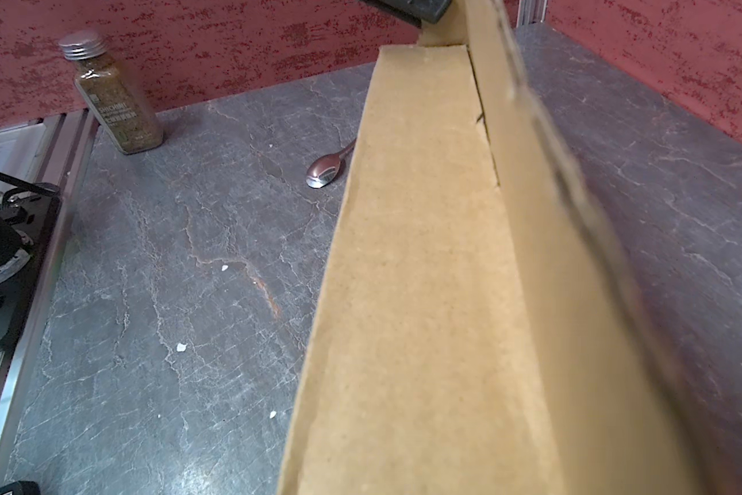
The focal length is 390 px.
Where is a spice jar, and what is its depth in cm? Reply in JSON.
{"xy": [106, 83], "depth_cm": 42.6}
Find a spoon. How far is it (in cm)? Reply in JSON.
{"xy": [325, 169], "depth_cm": 43.5}
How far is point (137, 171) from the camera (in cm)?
46.3
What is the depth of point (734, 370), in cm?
27.1
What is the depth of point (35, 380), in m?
0.299
